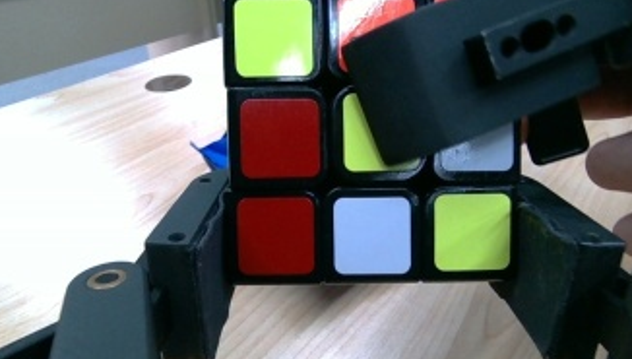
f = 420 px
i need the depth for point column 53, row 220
0.268 metres
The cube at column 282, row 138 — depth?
0.080 metres
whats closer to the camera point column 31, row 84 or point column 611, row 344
point column 611, row 344
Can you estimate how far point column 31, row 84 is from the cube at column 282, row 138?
1.694 metres
